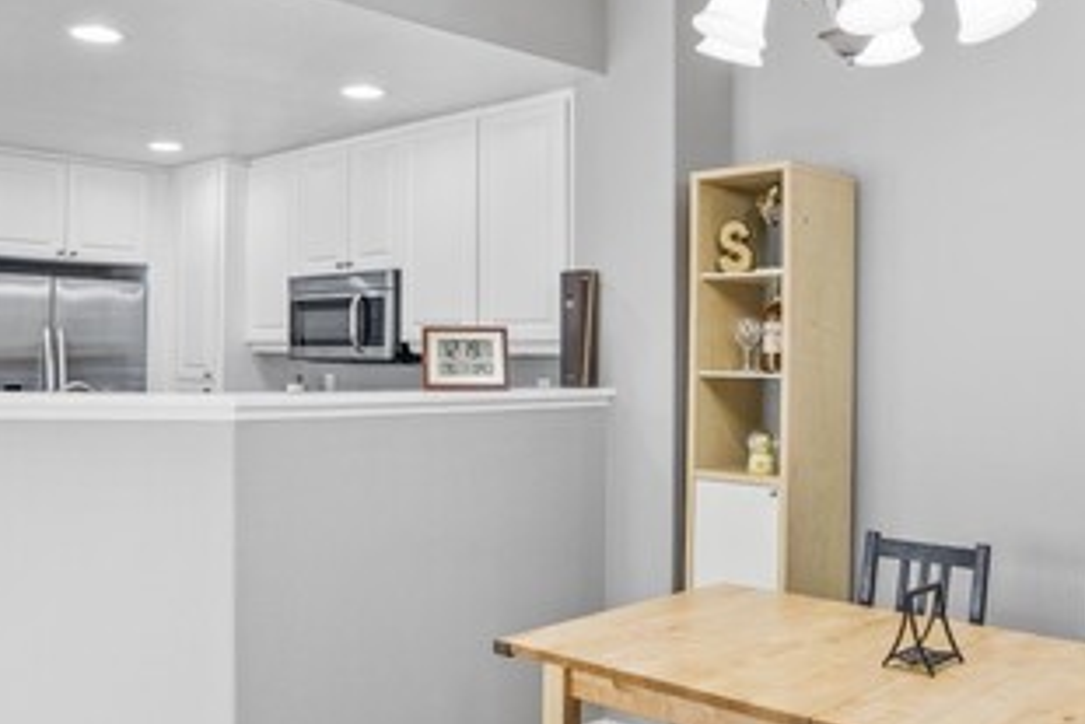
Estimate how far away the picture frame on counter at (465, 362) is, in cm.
406.2
